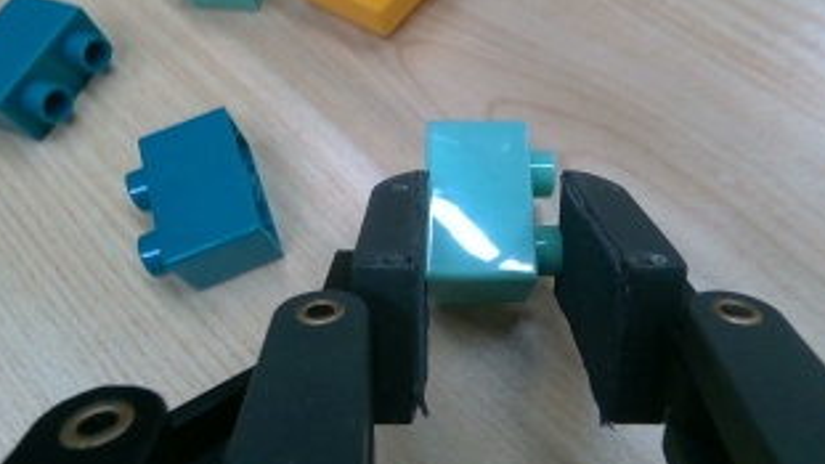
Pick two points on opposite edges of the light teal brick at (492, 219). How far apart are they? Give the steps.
Actual span ≈ 3.1 cm
Opposite edges: (492, 120), (492, 300)
Apparent span = 300 − 120 = 180 px
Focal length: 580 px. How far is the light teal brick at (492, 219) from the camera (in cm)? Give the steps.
Depth = focal length × actual span / apparent span = 580 × 3.1 / 180 = 10.0 cm
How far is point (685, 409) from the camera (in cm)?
6.7
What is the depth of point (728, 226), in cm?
12.0
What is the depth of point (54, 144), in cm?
13.9
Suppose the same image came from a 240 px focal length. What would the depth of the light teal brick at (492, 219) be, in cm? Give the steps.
Depth = focal length × actual span / apparent span = 240 × 3.1 / 180 = 4.1 cm
